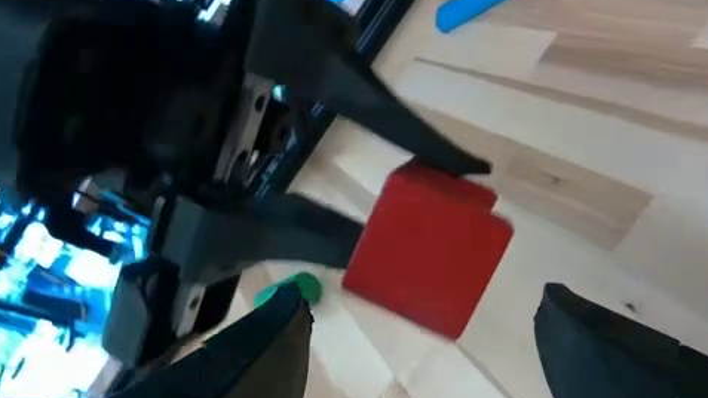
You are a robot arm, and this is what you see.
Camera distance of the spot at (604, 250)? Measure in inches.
~9.8 in.
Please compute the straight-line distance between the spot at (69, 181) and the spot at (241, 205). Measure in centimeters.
~4.9 cm.
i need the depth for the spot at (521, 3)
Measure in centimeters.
~39.8 cm.
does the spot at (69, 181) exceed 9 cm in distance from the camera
Yes.
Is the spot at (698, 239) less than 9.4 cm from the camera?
No.
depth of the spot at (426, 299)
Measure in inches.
~4.1 in.
